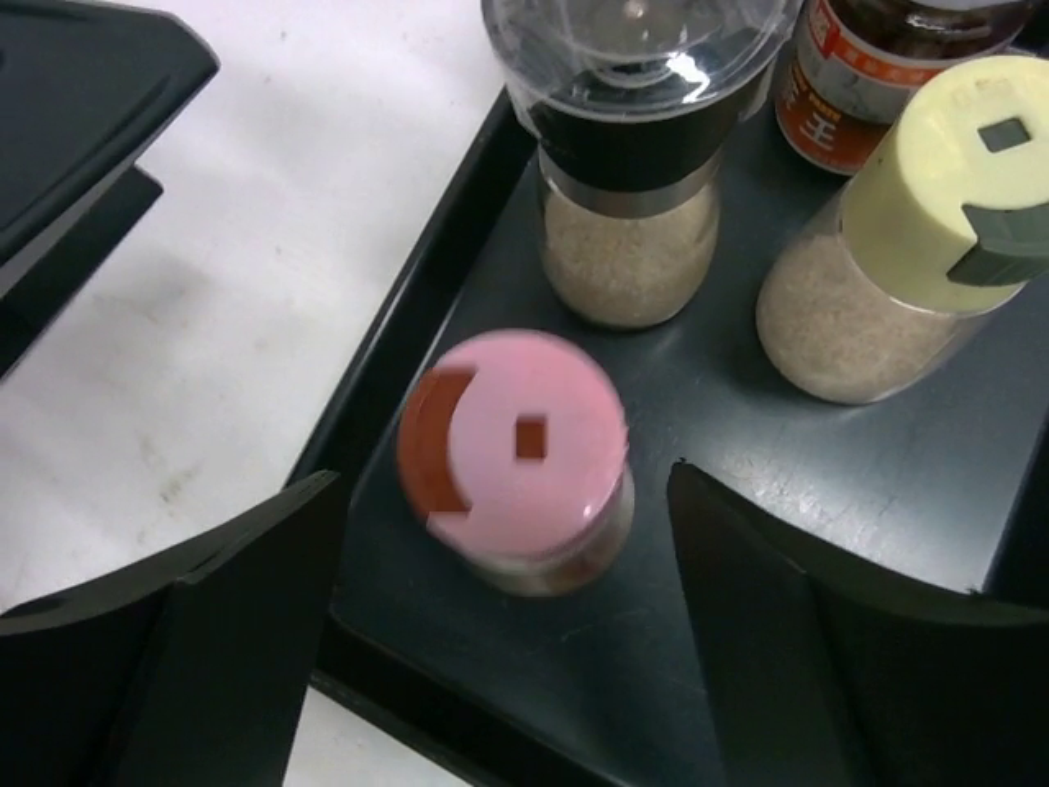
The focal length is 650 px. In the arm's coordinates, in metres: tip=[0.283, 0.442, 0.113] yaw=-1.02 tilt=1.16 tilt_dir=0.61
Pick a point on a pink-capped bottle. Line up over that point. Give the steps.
Pink-capped bottle: pixel (517, 451)
Going straight down, the gripper lands at: (505, 482)
Gap right in the image ≈ 0.007 m
Gap up in the image ≈ 0.003 m
Image right, in the arm's axes = (cos(yaw), sin(yaw)) = (cos(-1.02), sin(-1.02)) = (0.523, -0.852)
Image up, in the arm's axes = (-sin(yaw), cos(yaw)) = (0.852, 0.523)
Move = gap right × image right + gap up × image up = 0.007 × (0.523, -0.852) + 0.003 × (0.852, 0.523) = (0.006, -0.004) m
New position = tip + move = (0.283, 0.442) + (0.006, -0.004) = (0.289, 0.438) m
Distance to move = √(0.006² + (-0.004)²) = 0.007 m
Lined up already (within 0.02 m)? 0.007 < 0.02, so yes
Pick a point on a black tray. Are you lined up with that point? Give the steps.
Black tray: pixel (722, 410)
Going straight down, the gripper lands at: (505, 482)
Gap right in the image ≈ 0.065 m
Gap up in the image ≈ 0.037 m
Image right, in the arm's axes = (cos(yaw), sin(yaw)) = (cos(-1.02), sin(-1.02)) = (0.523, -0.852)
Image up, in the arm's axes = (-sin(yaw), cos(yaw)) = (0.852, 0.523)
Move = gap right × image right + gap up × image up = 0.065 × (0.523, -0.852) + 0.037 × (0.852, 0.523) = (0.066, -0.036) m
New position = tip + move = (0.283, 0.442) + (0.066, -0.036) = (0.349, 0.406) m
Distance to move = √(0.066² + (-0.036)²) = 0.075 m
Lined up (within 0.02 m)? 0.075 ≥ 0.02, so no
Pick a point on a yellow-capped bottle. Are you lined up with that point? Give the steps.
Yellow-capped bottle: pixel (894, 263)
Going straight down, the gripper lands at: (505, 482)
Gap right in the image ≈ 0.093 m
Gap up in the image ≈ 0.048 m
Image right, in the arm's axes = (cos(yaw), sin(yaw)) = (cos(-1.02), sin(-1.02)) = (0.523, -0.852)
Image up, in the arm's axes = (-sin(yaw), cos(yaw)) = (0.852, 0.523)
Move = gap right × image right + gap up × image up = 0.093 × (0.523, -0.852) + 0.048 × (0.852, 0.523) = (0.090, -0.054) m
New position = tip + move = (0.283, 0.442) + (0.090, -0.054) = (0.373, 0.388) m
Distance to move = √(0.090² + (-0.054)²) = 0.105 m
Lined up (within 0.02 m)? 0.105 ≥ 0.02, so no
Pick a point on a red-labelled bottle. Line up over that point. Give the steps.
Red-labelled bottle: pixel (861, 82)
Going straight down, the gripper lands at: (505, 482)
Gap right in the image ≈ 0.108 m
Gap up in the image ≈ 0.125 m
Image right, in the arm's axes = (cos(yaw), sin(yaw)) = (cos(-1.02), sin(-1.02)) = (0.523, -0.852)
Image up, in the arm's axes = (-sin(yaw), cos(yaw)) = (0.852, 0.523)
Move = gap right × image right + gap up × image up = 0.108 × (0.523, -0.852) + 0.125 × (0.852, 0.523) = (0.163, -0.027) m
New position = tip + move = (0.283, 0.442) + (0.163, -0.027) = (0.446, 0.415) m
Distance to move = √(0.163² + (-0.027)²) = 0.165 m
Lined up already (within 0.02 m)? 0.165 ≥ 0.02, so no
